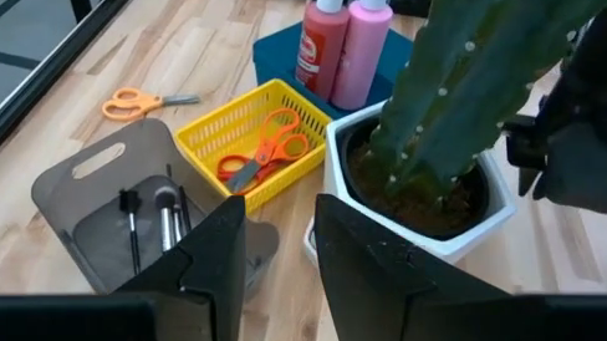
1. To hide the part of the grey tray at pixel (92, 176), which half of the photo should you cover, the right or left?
Left.
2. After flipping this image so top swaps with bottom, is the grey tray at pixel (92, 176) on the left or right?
Left.
